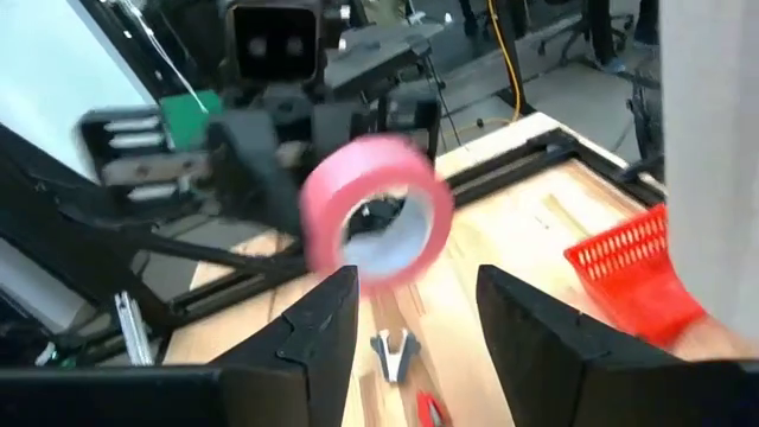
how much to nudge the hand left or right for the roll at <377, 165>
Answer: Left by 1.4 cm
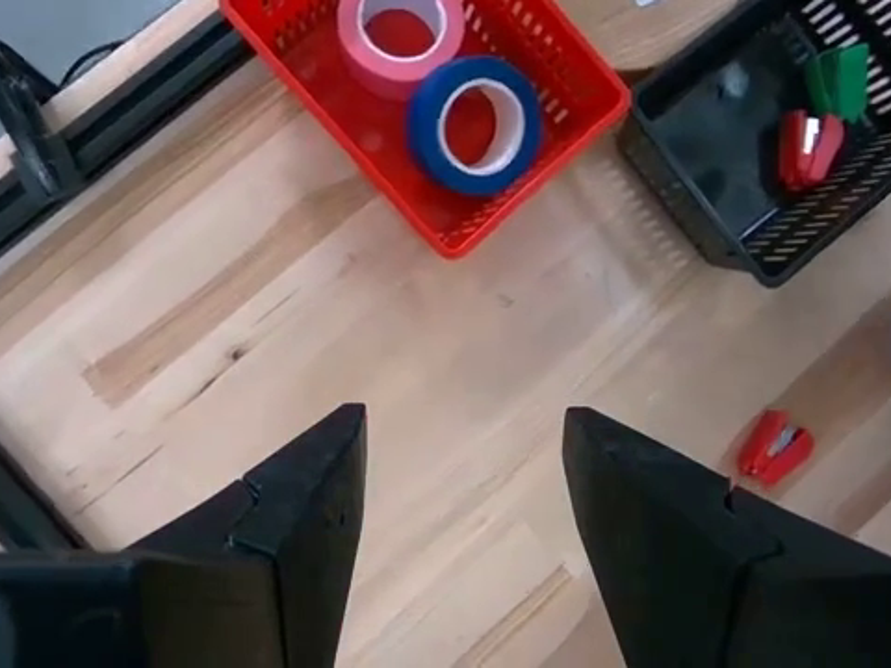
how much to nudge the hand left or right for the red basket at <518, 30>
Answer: Right by 3.9 cm
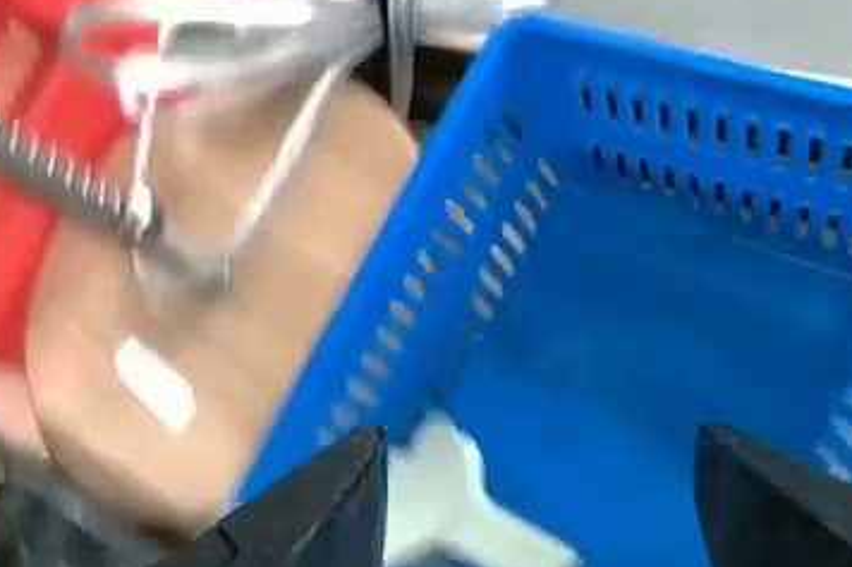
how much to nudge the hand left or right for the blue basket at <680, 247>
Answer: Right by 4.2 cm
